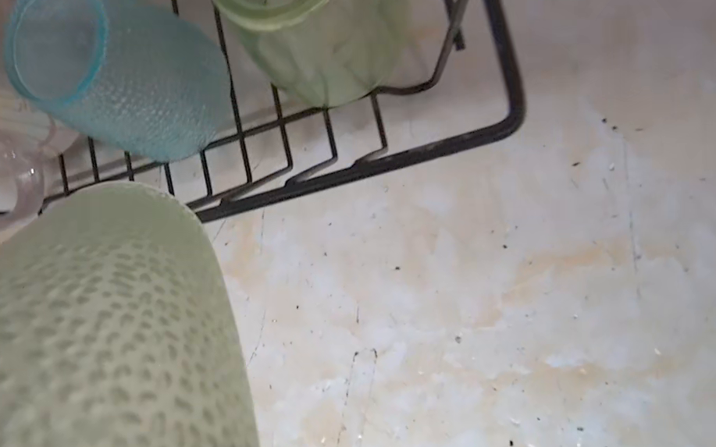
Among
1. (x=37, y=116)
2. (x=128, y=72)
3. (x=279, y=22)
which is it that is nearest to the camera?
(x=279, y=22)

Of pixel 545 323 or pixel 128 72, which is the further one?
pixel 545 323

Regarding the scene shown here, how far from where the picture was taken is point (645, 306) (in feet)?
0.889

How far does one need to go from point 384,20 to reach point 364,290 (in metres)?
0.134

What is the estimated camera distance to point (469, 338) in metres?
0.285

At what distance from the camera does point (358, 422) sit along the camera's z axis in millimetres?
294

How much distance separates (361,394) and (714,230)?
17.8 cm

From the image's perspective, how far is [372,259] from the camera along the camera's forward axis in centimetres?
29.4

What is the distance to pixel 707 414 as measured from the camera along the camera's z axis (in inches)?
10.47

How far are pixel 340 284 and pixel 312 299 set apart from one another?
0.059 ft

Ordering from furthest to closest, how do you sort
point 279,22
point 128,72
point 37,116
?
point 37,116, point 128,72, point 279,22

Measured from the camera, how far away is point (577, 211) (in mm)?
277

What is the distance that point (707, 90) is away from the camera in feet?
0.879

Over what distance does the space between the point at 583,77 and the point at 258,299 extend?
0.659ft

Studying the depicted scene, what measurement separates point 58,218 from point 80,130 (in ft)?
0.440

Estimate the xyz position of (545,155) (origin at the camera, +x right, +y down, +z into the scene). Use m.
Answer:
(0.089, -0.032, 0.280)

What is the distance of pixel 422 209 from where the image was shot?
0.290m

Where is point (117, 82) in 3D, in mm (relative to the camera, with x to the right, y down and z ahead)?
(-103, -57, 208)

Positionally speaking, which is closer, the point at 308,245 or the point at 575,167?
the point at 575,167

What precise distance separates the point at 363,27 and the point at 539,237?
13.3cm

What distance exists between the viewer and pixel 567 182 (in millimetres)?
278

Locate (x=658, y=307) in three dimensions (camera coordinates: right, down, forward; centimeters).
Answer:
(13.2, 3.5, 27.0)

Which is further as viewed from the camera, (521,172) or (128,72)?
(521,172)
